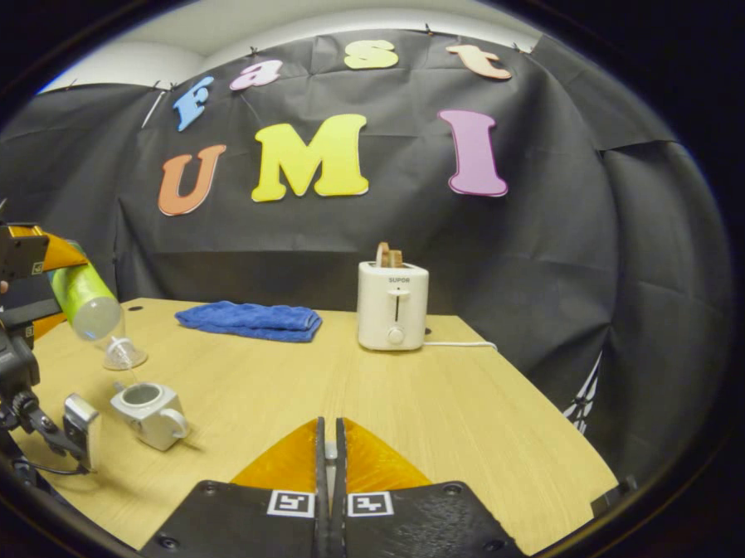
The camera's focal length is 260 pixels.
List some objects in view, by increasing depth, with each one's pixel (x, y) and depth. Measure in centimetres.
white mug: [153, 411], 17.7 cm
white toaster: [391, 305], 45.4 cm
pink letter: [476, 174], 51.1 cm
blue towel: [281, 322], 55.9 cm
yellow letter: [333, 146], 61.7 cm
orange letter: [170, 202], 77.3 cm

